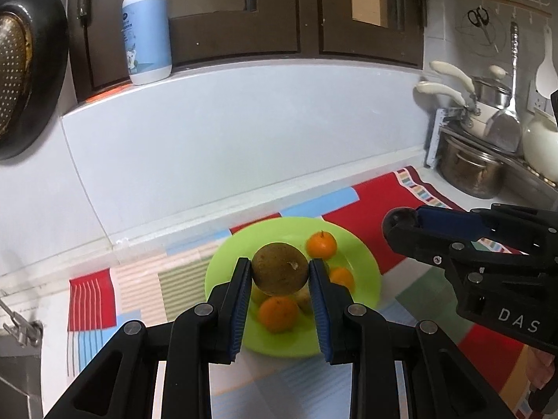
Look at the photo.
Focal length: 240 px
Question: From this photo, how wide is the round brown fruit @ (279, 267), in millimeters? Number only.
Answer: 26

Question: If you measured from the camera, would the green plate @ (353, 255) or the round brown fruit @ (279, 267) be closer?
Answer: round brown fruit

